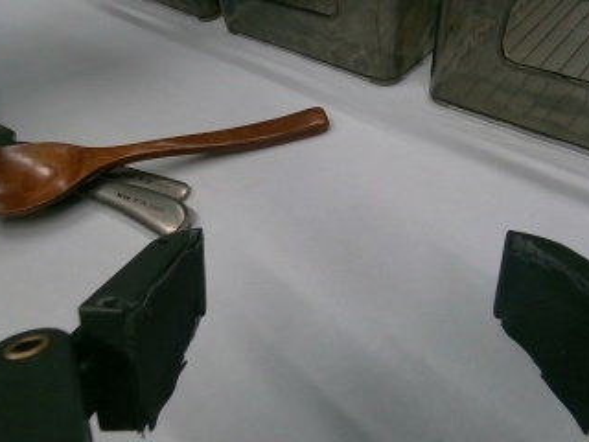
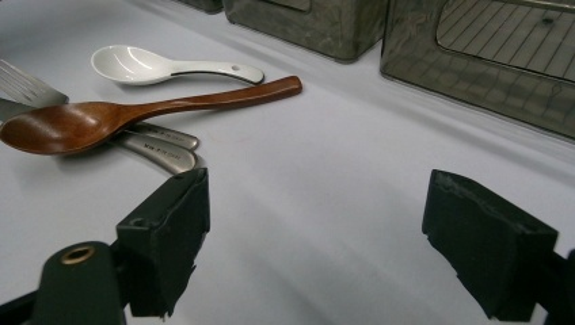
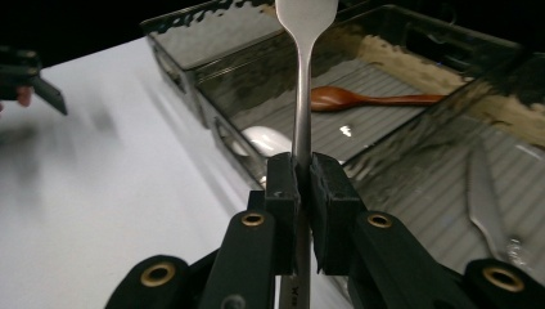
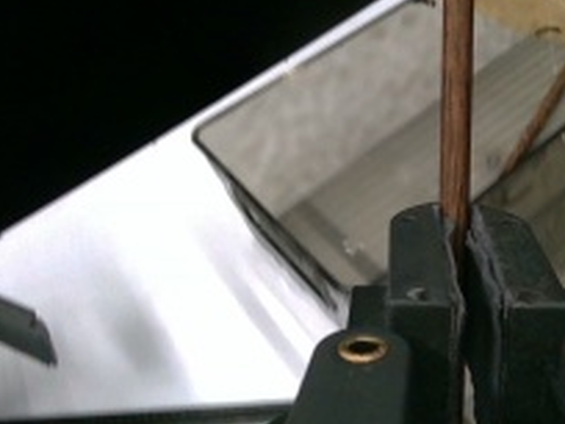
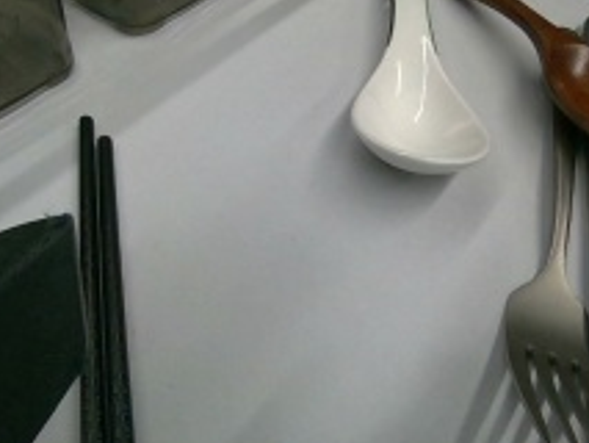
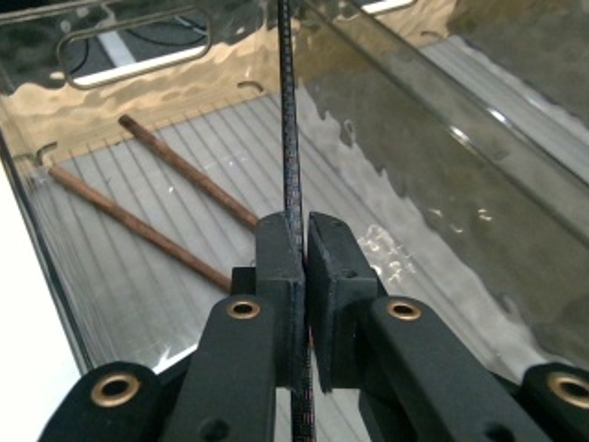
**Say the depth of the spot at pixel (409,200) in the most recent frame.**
19.9 centimeters

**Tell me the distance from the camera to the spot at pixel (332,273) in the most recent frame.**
8.2 centimeters

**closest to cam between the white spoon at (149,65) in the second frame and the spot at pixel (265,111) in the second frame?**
the spot at pixel (265,111) in the second frame

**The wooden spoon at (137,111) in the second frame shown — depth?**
18.4 centimeters

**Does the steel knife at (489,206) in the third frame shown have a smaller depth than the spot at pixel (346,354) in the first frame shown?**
no

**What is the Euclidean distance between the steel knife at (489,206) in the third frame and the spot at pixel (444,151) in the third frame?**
6.2 centimeters

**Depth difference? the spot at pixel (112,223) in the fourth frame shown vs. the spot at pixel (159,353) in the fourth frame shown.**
10.2 centimeters

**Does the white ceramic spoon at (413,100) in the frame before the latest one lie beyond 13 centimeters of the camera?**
yes

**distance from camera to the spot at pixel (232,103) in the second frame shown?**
19.7 centimeters

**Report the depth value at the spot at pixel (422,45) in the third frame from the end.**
36.4 centimeters

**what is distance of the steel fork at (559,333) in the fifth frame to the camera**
15.5 centimeters

